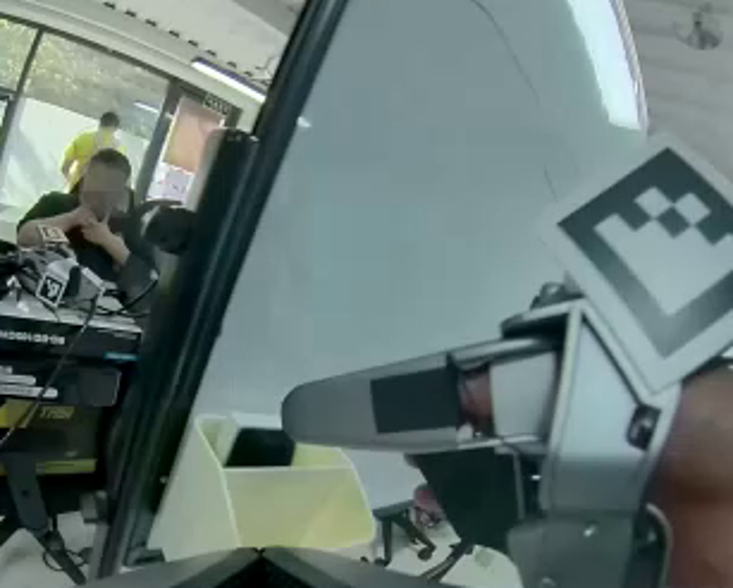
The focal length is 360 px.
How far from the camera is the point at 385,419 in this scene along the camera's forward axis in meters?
0.128

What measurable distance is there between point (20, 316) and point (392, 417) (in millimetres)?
869

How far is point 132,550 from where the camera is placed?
0.230m

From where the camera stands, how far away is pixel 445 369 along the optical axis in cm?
12.9

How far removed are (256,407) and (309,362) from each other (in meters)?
0.057

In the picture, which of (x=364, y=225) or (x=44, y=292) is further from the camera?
(x=44, y=292)

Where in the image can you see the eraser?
(256, 448)

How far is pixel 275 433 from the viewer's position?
11.17 inches

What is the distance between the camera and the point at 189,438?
8.78 inches

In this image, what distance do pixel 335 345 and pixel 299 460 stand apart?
4.27 inches

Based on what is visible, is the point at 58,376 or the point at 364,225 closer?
the point at 364,225

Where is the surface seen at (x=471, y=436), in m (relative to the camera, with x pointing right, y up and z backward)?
(0.039, -0.048, -0.125)

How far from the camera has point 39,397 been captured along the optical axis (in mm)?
559

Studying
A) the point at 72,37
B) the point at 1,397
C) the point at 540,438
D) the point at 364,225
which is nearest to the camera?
the point at 540,438

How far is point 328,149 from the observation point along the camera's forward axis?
0.761 ft

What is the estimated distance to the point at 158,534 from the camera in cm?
23.8

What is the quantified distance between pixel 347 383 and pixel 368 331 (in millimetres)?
193

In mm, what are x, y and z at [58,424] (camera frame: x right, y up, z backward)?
(-747, -311, -630)

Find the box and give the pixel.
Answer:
(282, 493)
